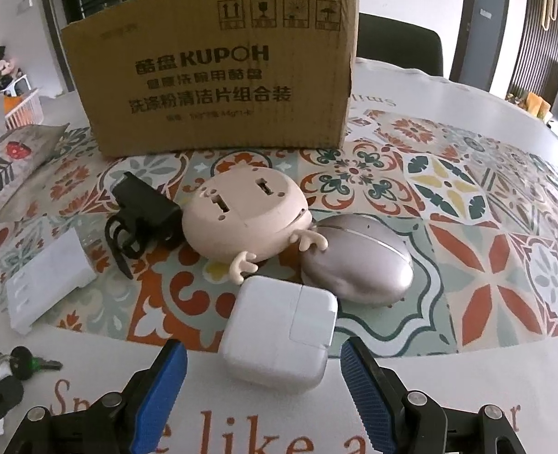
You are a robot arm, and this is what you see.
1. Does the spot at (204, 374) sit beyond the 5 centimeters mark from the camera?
yes
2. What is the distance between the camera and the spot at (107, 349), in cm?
Close to 12.3 centimeters.
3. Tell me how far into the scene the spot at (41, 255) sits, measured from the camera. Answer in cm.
The depth is 14.8 centimeters.
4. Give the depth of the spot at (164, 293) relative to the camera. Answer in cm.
Close to 14.8 centimeters.
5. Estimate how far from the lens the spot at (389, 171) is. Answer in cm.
Estimated at 22.7 centimeters.
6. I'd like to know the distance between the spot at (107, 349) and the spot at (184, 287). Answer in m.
~0.058 meters
